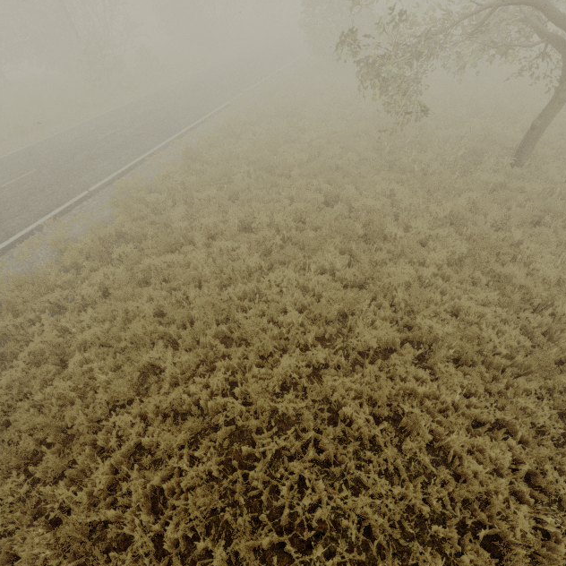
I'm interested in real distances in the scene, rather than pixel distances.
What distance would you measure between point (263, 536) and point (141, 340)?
13.0 feet

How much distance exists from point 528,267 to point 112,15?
32.3m

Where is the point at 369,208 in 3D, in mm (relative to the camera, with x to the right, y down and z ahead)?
(2615, -2260, 8680)

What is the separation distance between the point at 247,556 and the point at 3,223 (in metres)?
11.8

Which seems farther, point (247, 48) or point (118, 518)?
point (247, 48)

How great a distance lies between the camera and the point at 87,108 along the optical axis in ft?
64.6

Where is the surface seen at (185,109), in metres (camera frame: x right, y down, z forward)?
(-5.75, -10.25, 17.00)

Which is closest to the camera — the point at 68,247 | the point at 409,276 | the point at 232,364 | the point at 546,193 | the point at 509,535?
the point at 509,535

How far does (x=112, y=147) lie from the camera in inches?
529

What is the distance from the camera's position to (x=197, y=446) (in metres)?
4.76

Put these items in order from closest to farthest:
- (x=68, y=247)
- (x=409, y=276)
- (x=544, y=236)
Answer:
(x=409, y=276) < (x=544, y=236) < (x=68, y=247)

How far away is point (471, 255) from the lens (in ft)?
23.7

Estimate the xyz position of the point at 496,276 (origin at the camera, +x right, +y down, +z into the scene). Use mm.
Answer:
(4836, -150, 6489)

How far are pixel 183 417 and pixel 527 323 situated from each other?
22.1 ft

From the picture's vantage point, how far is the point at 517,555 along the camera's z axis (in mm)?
3358

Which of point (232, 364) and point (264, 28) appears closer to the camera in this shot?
point (232, 364)

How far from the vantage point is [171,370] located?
5358 millimetres

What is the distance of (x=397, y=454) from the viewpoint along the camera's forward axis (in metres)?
4.49

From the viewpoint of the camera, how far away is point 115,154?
1287 centimetres

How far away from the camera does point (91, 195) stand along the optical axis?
10652 mm

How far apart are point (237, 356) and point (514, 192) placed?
9391 mm

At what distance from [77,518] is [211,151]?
11.9 m

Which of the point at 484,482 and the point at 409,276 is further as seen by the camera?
the point at 409,276
